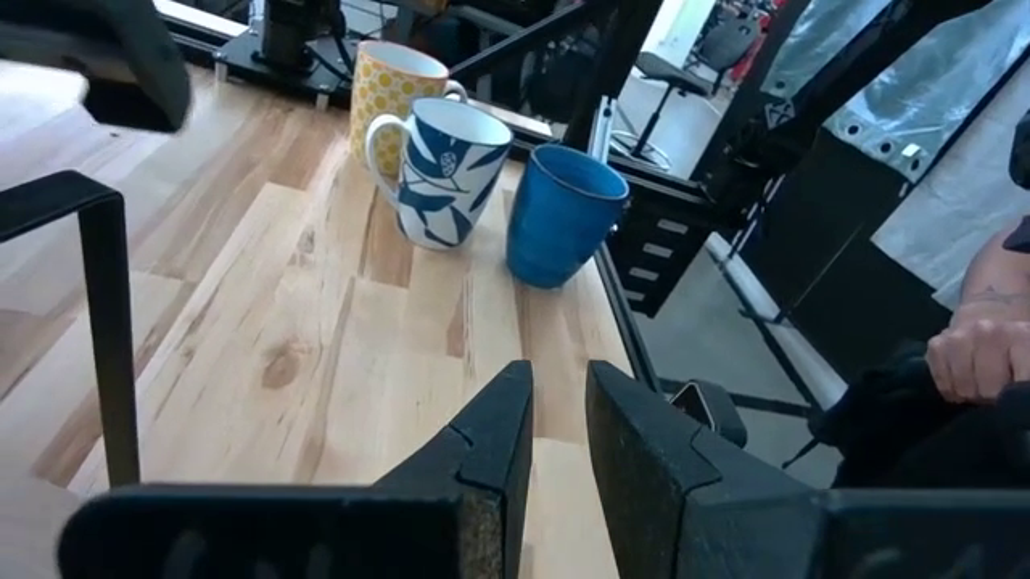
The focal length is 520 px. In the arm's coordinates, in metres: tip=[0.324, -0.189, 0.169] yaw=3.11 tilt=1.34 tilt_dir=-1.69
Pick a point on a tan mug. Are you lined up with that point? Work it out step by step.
Tan mug: at (398, 74)
Spot straight below the gripper: below the image
Offset right in the image ≈ -0.104 m
Offset up in the image ≈ 0.412 m
Image right, in the arm's axes = (cos(yaw), sin(yaw)) = (cos(3.11), sin(3.11)) = (-1.000, 0.032)
Image up, in the arm's axes = (-sin(yaw), cos(yaw)) = (-0.032, -1.000)
Move = offset right × image right + offset up × image up = -0.104 × (-1.000, 0.032) + 0.412 × (-0.032, -1.000) = (0.091, -0.415) m
Target = tip + move = (0.324, -0.189) + (0.091, -0.415) = (0.415, -0.604) m
Length of the move = √(0.091² + (-0.415)²) = 0.425 m
Lined up (within 0.02 m)? 0.425 ≥ 0.02, so no
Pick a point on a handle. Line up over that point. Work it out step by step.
Handle: at (383, 121)
Spot straight below the gripper: below the image
Offset right in the image ≈ -0.094 m
Offset up in the image ≈ 0.318 m
Image right, in the arm's axes = (cos(yaw), sin(yaw)) = (cos(3.11), sin(3.11)) = (-1.000, 0.032)
Image up, in the arm's axes = (-sin(yaw), cos(yaw)) = (-0.032, -1.000)
Move = offset right × image right + offset up × image up = -0.094 × (-1.000, 0.032) + 0.318 × (-0.032, -1.000) = (0.084, -0.321) m
Target = tip + move = (0.324, -0.189) + (0.084, -0.321) = (0.408, -0.510) m
Length of the move = √(0.084² + (-0.321)²) = 0.332 m
Lined up before the move (within 0.02 m)? 0.332 ≥ 0.02, so no
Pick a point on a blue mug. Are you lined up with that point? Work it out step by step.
Blue mug: at (573, 192)
Spot straight below the gripper: below the image
Offset right in the image ≈ 0.057 m
Offset up in the image ≈ 0.292 m
Image right, in the arm's axes = (cos(yaw), sin(yaw)) = (cos(3.11), sin(3.11)) = (-1.000, 0.032)
Image up, in the arm's axes = (-sin(yaw), cos(yaw)) = (-0.032, -1.000)
Move = offset right × image right + offset up × image up = 0.057 × (-1.000, 0.032) + 0.292 × (-0.032, -1.000) = (-0.066, -0.290) m
Target = tip + move = (0.324, -0.189) + (-0.066, -0.290) = (0.258, -0.479) m
Length of the move = √((-0.066)² + (-0.290)²) = 0.297 m
Lined up (within 0.02 m)? 0.297 ≥ 0.02, so no
